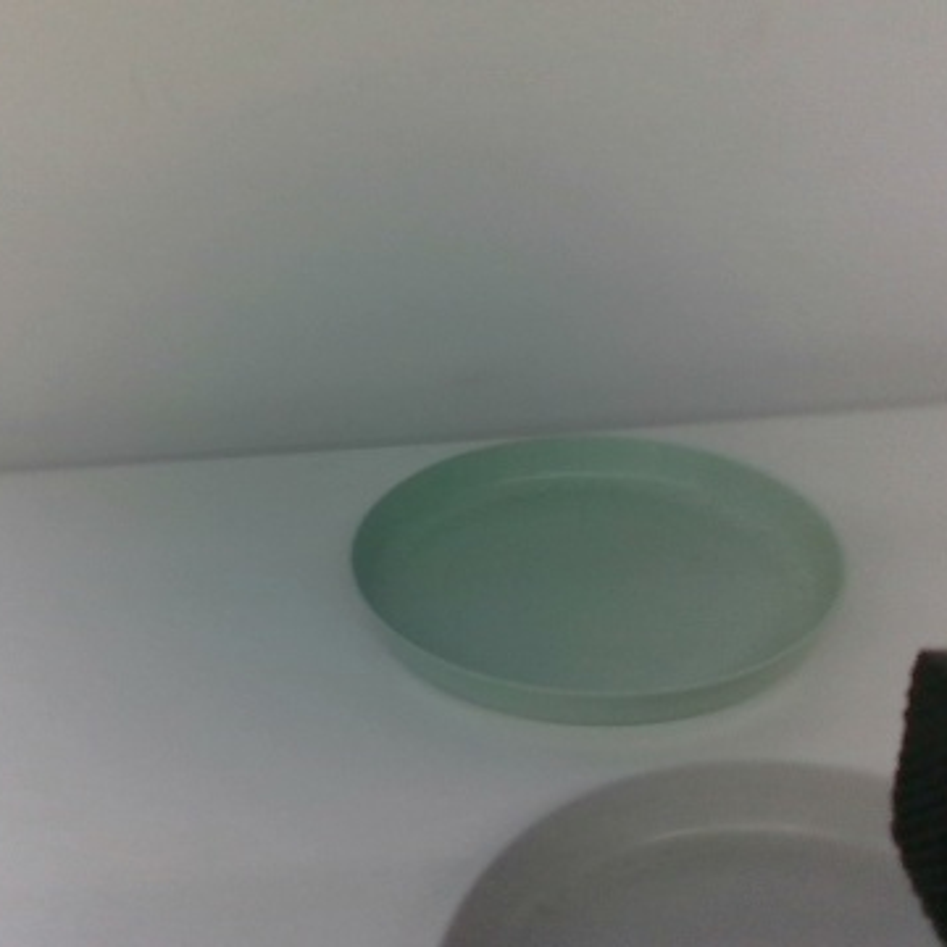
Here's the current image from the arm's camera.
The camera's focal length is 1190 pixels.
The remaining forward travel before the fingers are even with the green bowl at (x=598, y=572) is 33.9 cm.
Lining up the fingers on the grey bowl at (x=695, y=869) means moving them 8.7 cm right and 15.7 cm down.
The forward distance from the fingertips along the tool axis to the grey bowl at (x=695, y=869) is 18.0 cm.
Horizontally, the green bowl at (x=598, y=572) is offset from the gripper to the right.
